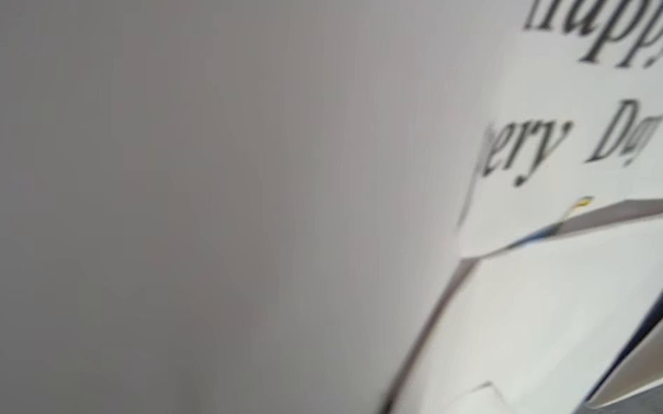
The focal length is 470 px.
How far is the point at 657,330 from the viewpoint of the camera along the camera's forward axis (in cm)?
20.3

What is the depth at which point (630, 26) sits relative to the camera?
8.8cm

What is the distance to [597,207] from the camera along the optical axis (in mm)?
124

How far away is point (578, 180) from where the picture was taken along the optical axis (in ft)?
0.369

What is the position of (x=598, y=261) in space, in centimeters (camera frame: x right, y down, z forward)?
(7.9, 1.5, 14.1)

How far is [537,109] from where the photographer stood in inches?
3.65

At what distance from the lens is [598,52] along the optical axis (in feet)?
0.292

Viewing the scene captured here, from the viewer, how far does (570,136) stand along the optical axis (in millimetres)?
101

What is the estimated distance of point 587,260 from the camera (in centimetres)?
13.7

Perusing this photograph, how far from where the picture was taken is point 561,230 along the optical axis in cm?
12.3

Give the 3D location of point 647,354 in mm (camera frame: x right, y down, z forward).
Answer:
(143, 63, 214)
